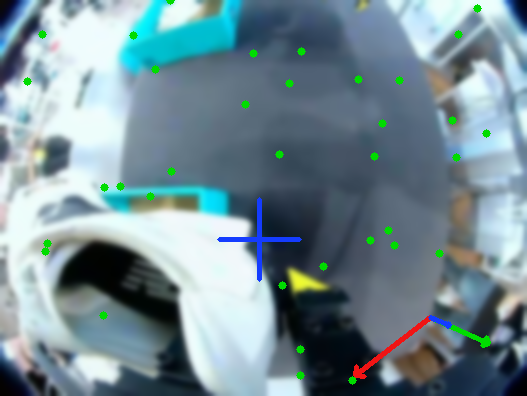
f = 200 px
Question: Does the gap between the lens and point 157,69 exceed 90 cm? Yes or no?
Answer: No.

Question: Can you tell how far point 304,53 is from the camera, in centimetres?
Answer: Depth: 42.3 cm.

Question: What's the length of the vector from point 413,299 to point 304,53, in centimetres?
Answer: It's about 79.1 cm.

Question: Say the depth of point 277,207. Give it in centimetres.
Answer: It's 42.9 cm away.

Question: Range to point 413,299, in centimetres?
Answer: Point 413,299 sits about 40.0 cm away.

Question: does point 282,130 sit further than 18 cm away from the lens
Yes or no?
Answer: Yes.

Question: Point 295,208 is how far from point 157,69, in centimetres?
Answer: Estimated: 59.1 cm.

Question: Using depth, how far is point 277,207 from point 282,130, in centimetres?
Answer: Estimated: 17.7 cm.

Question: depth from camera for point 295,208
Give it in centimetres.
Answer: That's 42.7 cm.

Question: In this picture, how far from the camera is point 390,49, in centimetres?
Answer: Approximately 40.0 cm.

